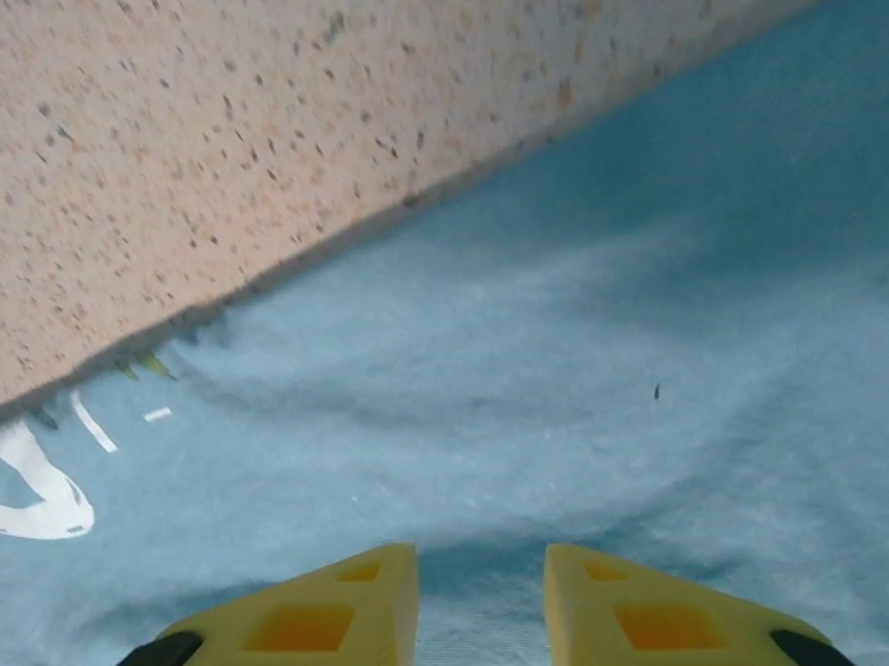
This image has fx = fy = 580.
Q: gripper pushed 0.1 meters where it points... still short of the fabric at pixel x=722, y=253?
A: nope
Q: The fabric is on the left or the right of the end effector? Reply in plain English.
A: To line up with the fabric, the gripper must shift right.
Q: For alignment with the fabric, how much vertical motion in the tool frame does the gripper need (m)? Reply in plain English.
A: The gripper's vertical error to the fabric, expressed in its own frame, is 0.039 meters up.
